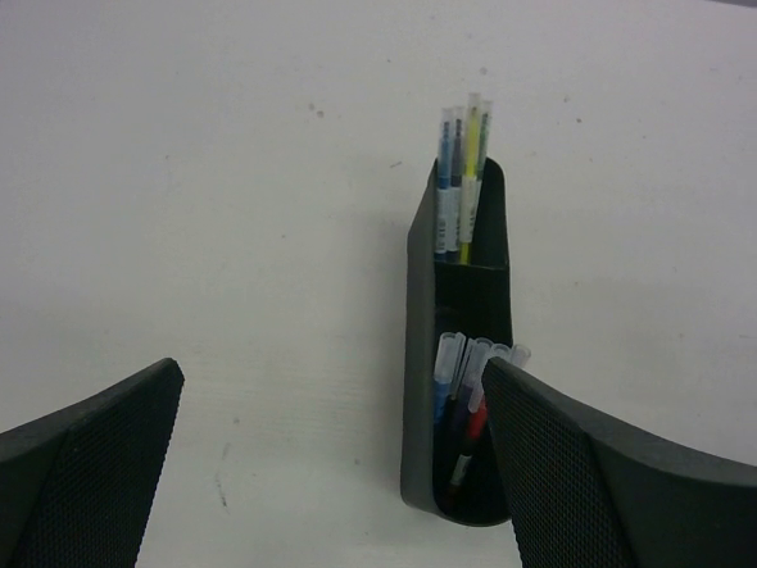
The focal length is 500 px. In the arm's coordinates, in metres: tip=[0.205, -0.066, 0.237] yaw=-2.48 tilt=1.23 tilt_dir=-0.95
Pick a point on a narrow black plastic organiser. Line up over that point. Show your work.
Narrow black plastic organiser: at (467, 295)
Going straight down, the gripper lands at: (304, 466)
Error right in the image ≈ 0.109 m
Error up in the image ≈ 0.111 m
Image right, in the arm's axes = (cos(yaw), sin(yaw)) = (cos(-2.48), sin(-2.48)) = (-0.789, -0.614)
Image up, in the arm's axes = (-sin(yaw), cos(yaw)) = (0.614, -0.789)
Move = error right * image right + error up * image up = 0.109 * (-0.789, -0.614) + 0.111 * (0.614, -0.789) = (-0.018, -0.155) m
Target = tip + move = (0.205, -0.066) + (-0.018, -0.155) = (0.187, -0.221) m
Length of the move = sqrt((-0.018)^2 + (-0.155)^2) = 0.156 m
Lined up to begin with (within 0.02 m)? 0.156 >= 0.02, so no
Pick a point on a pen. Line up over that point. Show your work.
Pen: at (472, 112)
Going straight down, the gripper lands at: (304, 466)
Error right in the image ≈ 0.096 m
Error up in the image ≈ 0.206 m
Image right, in the arm's axes = (cos(yaw), sin(yaw)) = (cos(-2.48), sin(-2.48)) = (-0.789, -0.614)
Image up, in the arm's axes = (-sin(yaw), cos(yaw)) = (0.614, -0.789)
Move = error right * image right + error up * image up = 0.096 * (-0.789, -0.614) + 0.206 * (0.614, -0.789) = (0.051, -0.221) m
Target = tip + move = (0.205, -0.066) + (0.051, -0.221) = (0.256, -0.287) m
Length of the move = sqrt(0.051^2 + (-0.221)^2) = 0.227 m
Lined up to begin with (within 0.02 m)? 0.227 >= 0.02, so no
